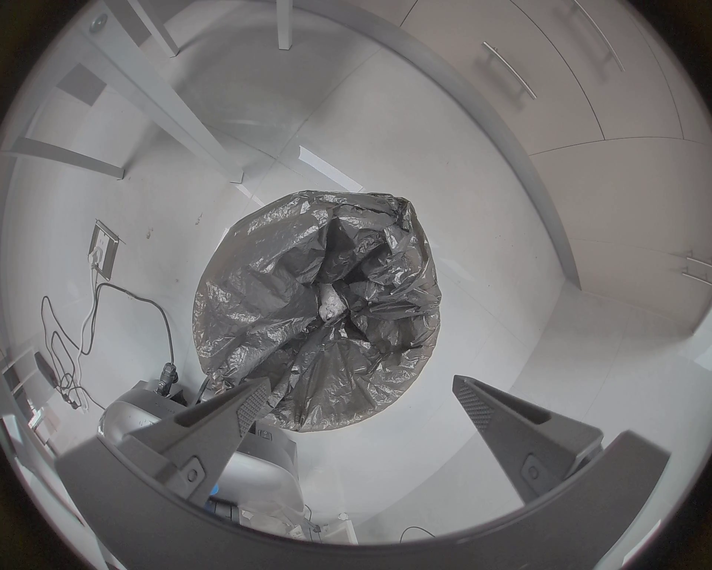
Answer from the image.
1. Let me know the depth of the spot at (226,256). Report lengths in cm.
11.8cm.
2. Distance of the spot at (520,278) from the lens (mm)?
575mm.
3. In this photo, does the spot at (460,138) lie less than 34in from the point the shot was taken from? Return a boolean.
True
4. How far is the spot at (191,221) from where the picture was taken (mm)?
298mm.
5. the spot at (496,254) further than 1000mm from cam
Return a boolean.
False
